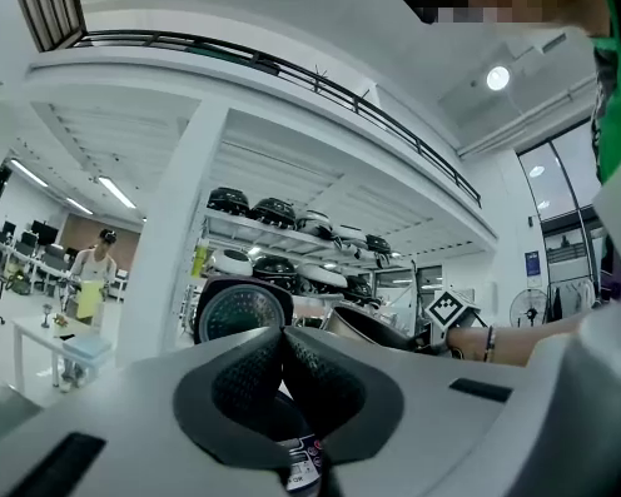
Q1. Less than 2 metres from the camera: is that where the spot at pixel [348, 87] is?
Options: Yes | No
A1. No

Q2. Where along the depth axis is the spot at pixel [297, 267], counting from the camera?
Options: 1.53 metres | 3.10 metres
A2. 1.53 metres

Q3. Depth to the spot at pixel [112, 157], please.
Options: 1.79 metres | 0.56 metres | 1.00 metres | 3.21 metres
A3. 1.79 metres

Q4. Can you tell if the spot at pixel [165, 104] is closer to the camera than the spot at pixel [379, 228]?
Options: No | Yes
A4. Yes

Q5. Work out whether the spot at pixel [178, 122] or the spot at pixel [430, 244] is the more distant one.
Options: the spot at pixel [178, 122] | the spot at pixel [430, 244]
A5. the spot at pixel [430, 244]

Q6. How far from the spot at pixel [348, 87] is the spot at pixel [379, 228]?
Options: 4.40 metres | 3.06 metres | 2.13 metres
A6. 3.06 metres

Q7. Judging from the image, how far is the spot at pixel [178, 122] from the spot at pixel [297, 267]?
Options: 1.67 metres | 1.14 metres | 2.43 metres
A7. 1.67 metres

